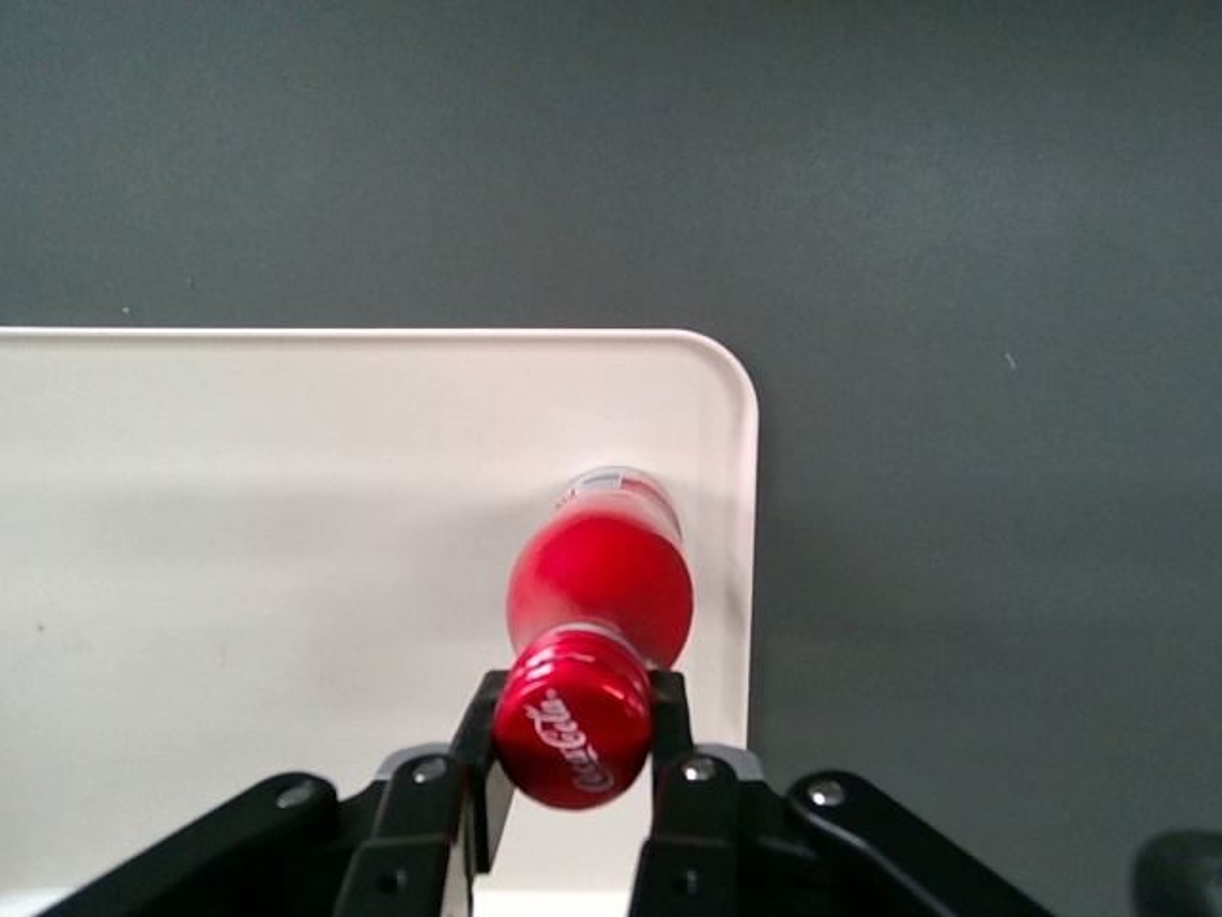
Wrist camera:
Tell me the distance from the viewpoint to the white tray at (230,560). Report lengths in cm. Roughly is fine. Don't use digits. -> thirty-one centimetres
